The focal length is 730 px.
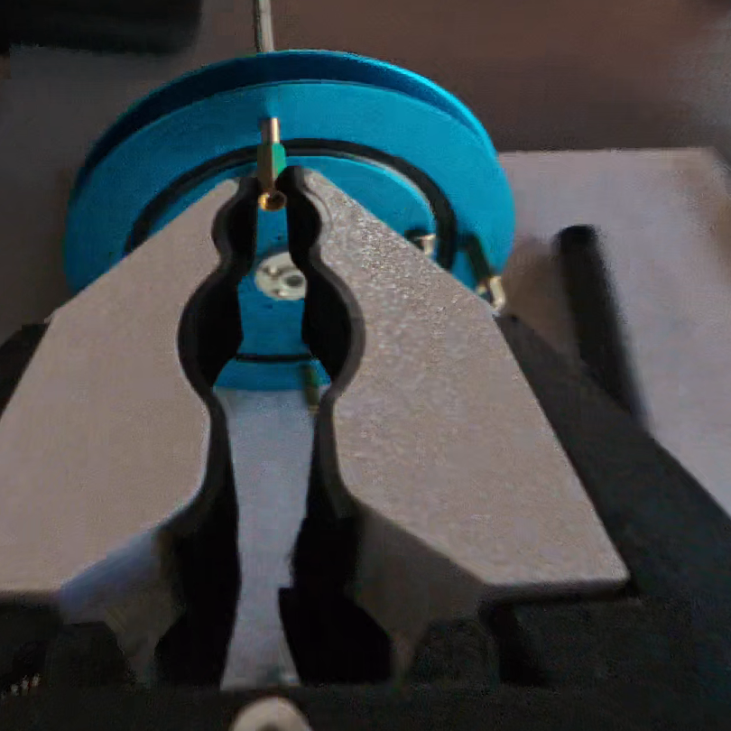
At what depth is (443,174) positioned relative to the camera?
0.583ft

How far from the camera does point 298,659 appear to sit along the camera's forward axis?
213 mm

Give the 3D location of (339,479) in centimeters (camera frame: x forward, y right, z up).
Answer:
(7.7, -0.3, -1.1)

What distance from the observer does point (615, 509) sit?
78 millimetres

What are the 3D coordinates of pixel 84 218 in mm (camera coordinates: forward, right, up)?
(167, -70, 37)

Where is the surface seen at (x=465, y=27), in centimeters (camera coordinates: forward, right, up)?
(35.4, 4.9, 17.5)

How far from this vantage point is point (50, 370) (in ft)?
0.280

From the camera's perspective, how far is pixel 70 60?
0.950 ft

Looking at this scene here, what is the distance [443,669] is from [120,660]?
0.084 feet

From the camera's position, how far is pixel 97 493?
0.073 metres

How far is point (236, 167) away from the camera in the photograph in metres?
0.164

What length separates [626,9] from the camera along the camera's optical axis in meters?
0.390

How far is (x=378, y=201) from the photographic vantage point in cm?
18.0
